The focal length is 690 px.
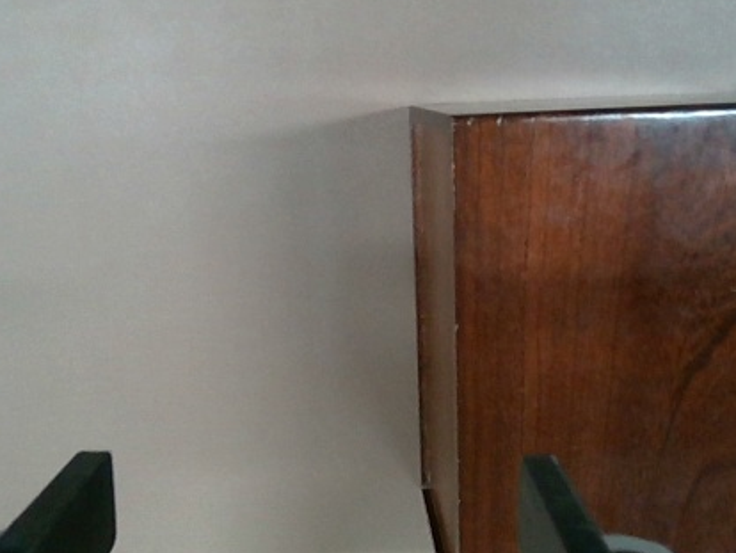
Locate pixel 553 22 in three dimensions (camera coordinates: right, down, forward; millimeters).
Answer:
(150, -205, 543)

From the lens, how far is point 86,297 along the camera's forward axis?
585mm

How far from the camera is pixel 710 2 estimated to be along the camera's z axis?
545mm

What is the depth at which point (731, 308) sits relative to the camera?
38.3 centimetres

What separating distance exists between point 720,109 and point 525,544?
297 millimetres

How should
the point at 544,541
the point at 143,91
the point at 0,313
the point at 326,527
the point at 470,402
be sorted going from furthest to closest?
the point at 326,527 > the point at 0,313 > the point at 143,91 > the point at 470,402 > the point at 544,541

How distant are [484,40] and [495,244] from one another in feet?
0.815

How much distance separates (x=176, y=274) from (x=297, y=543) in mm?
276

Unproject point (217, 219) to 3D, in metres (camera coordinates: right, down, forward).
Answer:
(-0.126, -0.048, 0.572)

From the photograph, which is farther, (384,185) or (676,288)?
(384,185)

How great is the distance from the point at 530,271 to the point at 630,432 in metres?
0.115

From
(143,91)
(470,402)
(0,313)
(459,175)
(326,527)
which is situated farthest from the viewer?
(326,527)

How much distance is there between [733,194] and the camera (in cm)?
36.6

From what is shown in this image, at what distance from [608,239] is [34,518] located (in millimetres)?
317

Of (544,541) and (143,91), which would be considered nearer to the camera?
(544,541)

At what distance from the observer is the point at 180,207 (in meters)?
0.568

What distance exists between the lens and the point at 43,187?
1.835 feet

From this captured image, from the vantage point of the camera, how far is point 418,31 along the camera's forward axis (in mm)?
540

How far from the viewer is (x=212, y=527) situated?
2.119 feet

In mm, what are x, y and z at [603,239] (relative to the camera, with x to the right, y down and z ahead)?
(126, -20, 370)

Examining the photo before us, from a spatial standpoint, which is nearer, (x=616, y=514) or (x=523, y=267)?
(x=523, y=267)

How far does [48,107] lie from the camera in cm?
54.3

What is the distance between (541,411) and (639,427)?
58 mm
